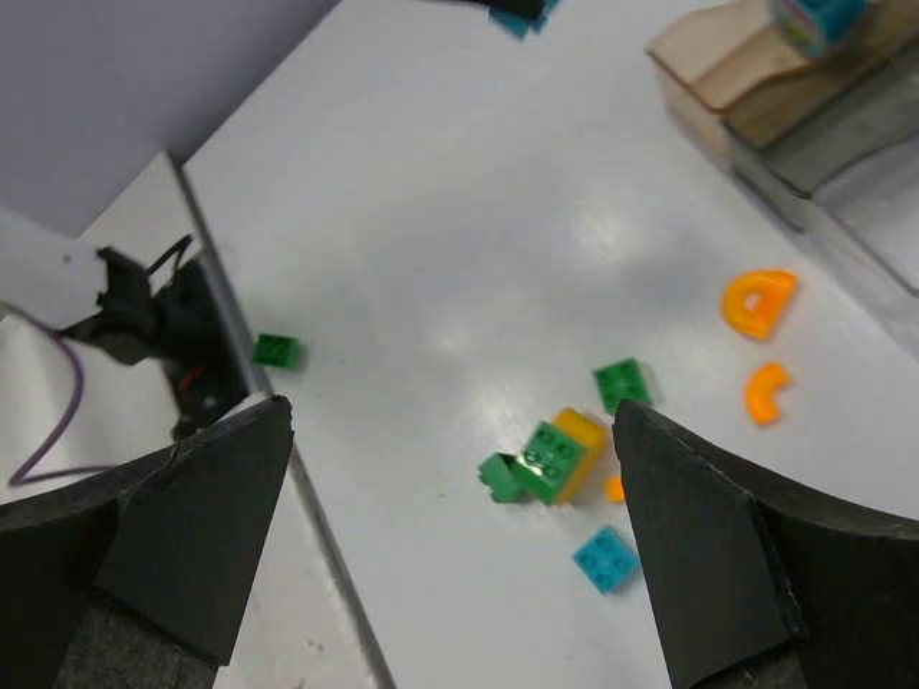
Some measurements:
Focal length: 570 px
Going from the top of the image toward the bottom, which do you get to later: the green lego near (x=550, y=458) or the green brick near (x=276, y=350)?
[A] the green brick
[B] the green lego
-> [B] the green lego
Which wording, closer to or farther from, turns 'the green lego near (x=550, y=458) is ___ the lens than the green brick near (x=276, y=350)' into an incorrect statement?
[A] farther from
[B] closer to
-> [A] farther from
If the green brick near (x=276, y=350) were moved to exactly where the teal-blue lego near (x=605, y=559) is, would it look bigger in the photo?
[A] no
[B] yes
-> [B] yes
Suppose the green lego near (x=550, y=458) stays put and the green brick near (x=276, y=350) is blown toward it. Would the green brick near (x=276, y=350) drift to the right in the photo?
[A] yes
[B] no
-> [A] yes
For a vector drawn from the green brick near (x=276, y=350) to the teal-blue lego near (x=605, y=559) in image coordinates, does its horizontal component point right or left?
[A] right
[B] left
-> [A] right
